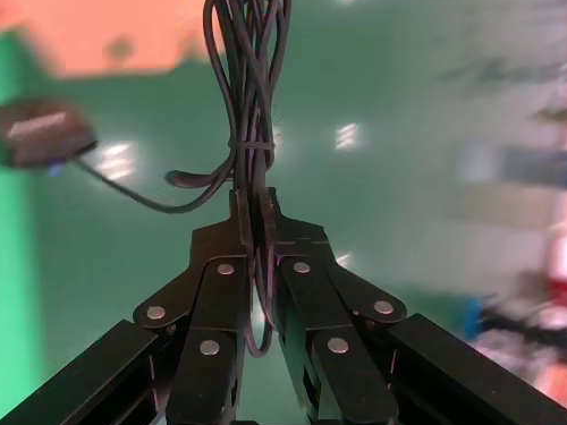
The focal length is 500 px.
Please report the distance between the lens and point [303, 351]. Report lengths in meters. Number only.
0.097

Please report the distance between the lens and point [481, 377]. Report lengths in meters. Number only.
0.088

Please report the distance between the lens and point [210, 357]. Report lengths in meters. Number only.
0.088

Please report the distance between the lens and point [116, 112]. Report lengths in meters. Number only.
0.493

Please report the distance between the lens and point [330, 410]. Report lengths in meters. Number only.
0.083

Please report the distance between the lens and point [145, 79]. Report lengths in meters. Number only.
0.519

